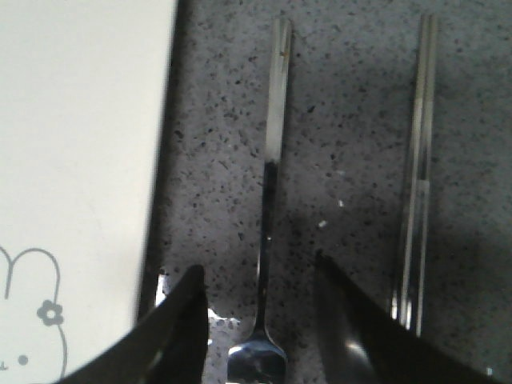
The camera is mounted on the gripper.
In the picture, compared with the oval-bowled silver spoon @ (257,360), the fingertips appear higher.
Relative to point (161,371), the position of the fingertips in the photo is higher.
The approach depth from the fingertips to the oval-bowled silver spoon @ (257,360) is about 34 millimeters.
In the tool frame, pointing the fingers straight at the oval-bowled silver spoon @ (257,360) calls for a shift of 2 millimeters to the left and 59 millimeters down.
